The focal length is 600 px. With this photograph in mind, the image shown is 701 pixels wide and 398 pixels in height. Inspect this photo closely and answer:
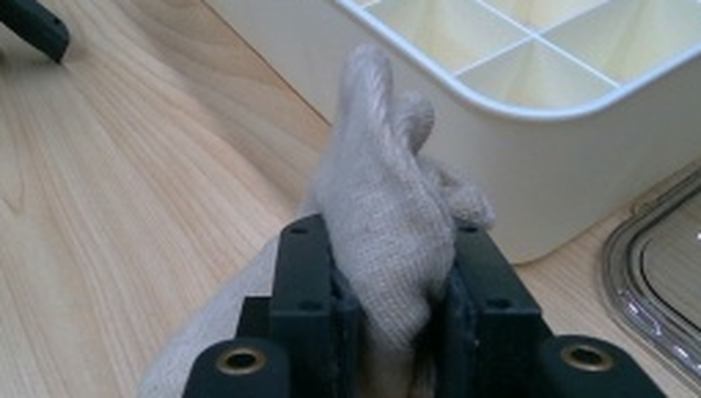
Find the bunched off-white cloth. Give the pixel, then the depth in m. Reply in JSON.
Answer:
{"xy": [386, 215], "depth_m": 0.085}

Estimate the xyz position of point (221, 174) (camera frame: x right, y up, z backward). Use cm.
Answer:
(-5.5, 1.0, -25.5)

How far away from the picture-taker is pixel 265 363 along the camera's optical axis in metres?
0.06

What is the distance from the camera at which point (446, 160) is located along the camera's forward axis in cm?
19.1

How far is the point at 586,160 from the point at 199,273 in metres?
0.14

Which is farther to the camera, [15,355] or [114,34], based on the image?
[114,34]

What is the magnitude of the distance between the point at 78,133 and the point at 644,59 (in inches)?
10.16

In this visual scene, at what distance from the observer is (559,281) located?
0.21 m

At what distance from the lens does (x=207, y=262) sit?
0.733ft

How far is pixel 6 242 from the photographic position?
9.26 inches

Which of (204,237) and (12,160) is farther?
(12,160)

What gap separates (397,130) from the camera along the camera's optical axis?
9.2 centimetres

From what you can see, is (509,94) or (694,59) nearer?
(694,59)

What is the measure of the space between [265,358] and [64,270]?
189mm

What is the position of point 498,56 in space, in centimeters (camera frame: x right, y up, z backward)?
(5.4, 5.2, -22.1)

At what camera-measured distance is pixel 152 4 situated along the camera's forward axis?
355 mm

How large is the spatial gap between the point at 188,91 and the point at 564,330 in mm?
204

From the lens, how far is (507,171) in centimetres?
17.3
